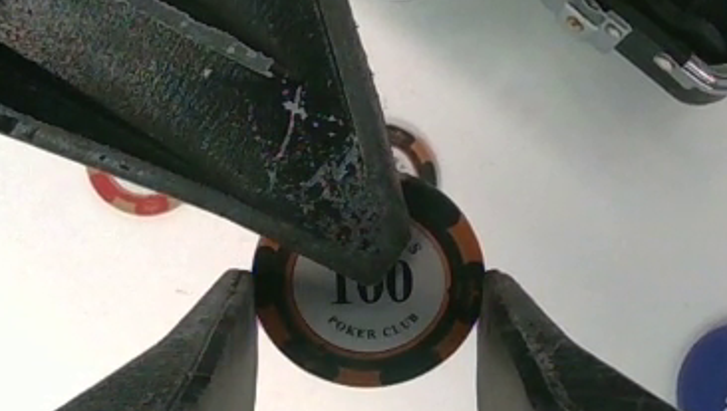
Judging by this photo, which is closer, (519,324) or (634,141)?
(519,324)

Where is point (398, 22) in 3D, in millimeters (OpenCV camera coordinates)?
(12, -62, 289)

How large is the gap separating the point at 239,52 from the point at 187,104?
0.036 ft

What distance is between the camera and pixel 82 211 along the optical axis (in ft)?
0.929

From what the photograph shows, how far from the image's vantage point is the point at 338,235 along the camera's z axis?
0.441ft

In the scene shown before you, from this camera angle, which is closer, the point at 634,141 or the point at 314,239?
the point at 314,239

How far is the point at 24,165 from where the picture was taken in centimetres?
28.5

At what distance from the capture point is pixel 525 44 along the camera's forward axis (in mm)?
288

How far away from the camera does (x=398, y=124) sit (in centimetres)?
28.5

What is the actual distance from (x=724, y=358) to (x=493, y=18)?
0.134m

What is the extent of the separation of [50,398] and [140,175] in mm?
180

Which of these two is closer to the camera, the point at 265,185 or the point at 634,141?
the point at 265,185

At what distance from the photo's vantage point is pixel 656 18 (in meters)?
0.251

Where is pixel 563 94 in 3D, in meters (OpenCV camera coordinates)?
(0.067, -0.037, 0.286)

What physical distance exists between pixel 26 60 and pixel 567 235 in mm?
200

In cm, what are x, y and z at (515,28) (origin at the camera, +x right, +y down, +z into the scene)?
(5.2, -6.0, 28.8)

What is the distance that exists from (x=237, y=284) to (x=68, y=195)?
170mm

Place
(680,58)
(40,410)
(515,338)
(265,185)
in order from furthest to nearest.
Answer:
1. (40,410)
2. (680,58)
3. (265,185)
4. (515,338)

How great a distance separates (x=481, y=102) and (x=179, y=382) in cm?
20.8

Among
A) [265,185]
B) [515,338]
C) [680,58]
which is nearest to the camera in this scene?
[515,338]

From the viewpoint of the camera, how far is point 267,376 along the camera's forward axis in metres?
0.277

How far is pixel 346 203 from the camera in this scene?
0.434 feet

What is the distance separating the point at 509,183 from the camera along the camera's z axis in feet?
0.927
